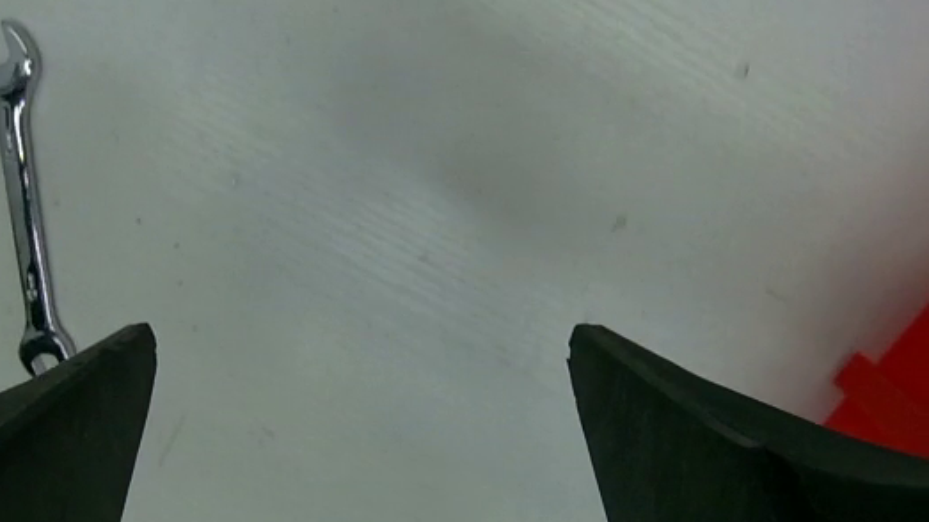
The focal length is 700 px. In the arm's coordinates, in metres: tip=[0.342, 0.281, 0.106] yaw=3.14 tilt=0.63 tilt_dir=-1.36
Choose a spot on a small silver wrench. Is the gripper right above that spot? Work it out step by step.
Small silver wrench: at (7, 84)
Going straight down, the gripper lands at: (410, 221)
Error right in the picture ≈ -0.155 m
Error up in the picture ≈ 0.053 m
Picture right, in the arm's axes = (cos(yaw), sin(yaw)) = (cos(3.14), sin(3.14)) = (-1.000, 0.002)
Picture up, in the arm's axes = (-sin(yaw), cos(yaw)) = (-0.002, -1.000)
Move = error right * picture right + error up * picture up = -0.155 * (-1.000, 0.002) + 0.053 * (-0.002, -1.000) = (0.155, -0.053) m
Target = tip + move = (0.342, 0.281) + (0.155, -0.053) = (0.497, 0.228) m
Length of the move = sqrt(0.155^2 + (-0.053)^2) = 0.164 m
Lined up (within 0.02 m)? 0.164 >= 0.02, so no
